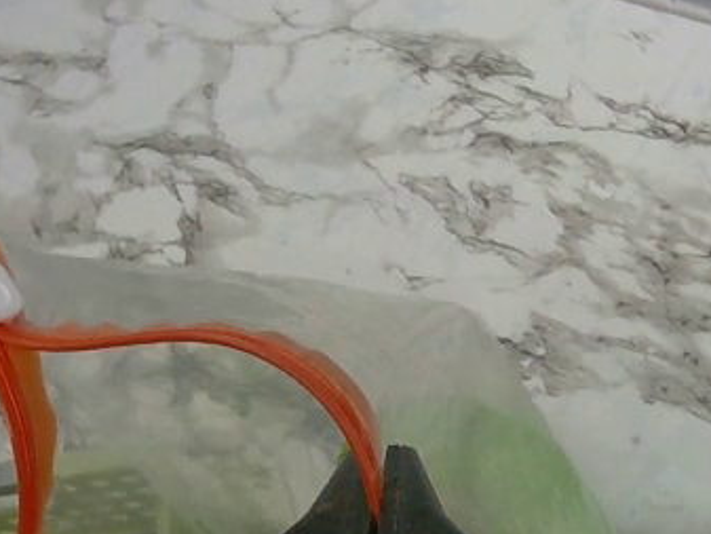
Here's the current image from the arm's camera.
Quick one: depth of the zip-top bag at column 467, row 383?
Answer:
About 40.4 centimeters.
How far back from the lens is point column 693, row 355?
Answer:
Its depth is about 39.1 centimeters.
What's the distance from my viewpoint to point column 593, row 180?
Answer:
Estimated at 45.2 centimeters.
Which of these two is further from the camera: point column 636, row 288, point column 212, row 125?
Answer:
It would be point column 212, row 125.
